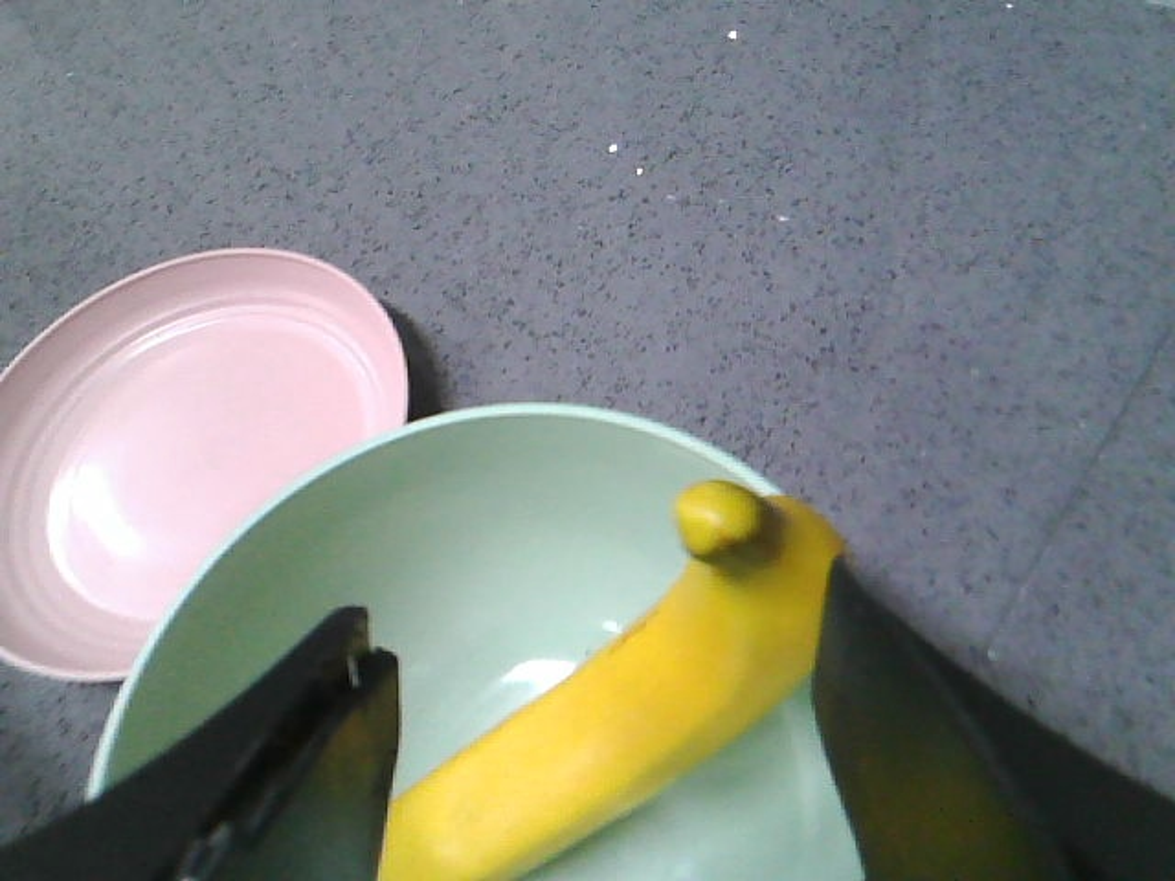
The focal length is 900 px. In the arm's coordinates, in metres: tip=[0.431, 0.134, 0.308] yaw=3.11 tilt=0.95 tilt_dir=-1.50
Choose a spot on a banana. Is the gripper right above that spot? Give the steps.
Banana: pixel (643, 707)
Going straight down, the gripper lands at: (693, 865)
Gap right in the image ≈ -0.006 m
Gap up in the image ≈ 0.028 m
Image right, in the arm's axes = (cos(yaw), sin(yaw)) = (cos(3.11), sin(3.11)) = (-1.000, 0.032)
Image up, in the arm's axes = (-sin(yaw), cos(yaw)) = (-0.032, -1.000)
Move = gap right × image right + gap up × image up = -0.006 × (-1.000, 0.032) + 0.028 × (-0.032, -1.000) = (0.005, -0.028) m
Goal = tip + move = (0.431, 0.134) + (0.005, -0.028) = (0.436, 0.106) m
Distance to move = √(0.005² + (-0.028)²) = 0.028 m
Lined up (within 0.02 m)? 0.028 ≥ 0.02, so no
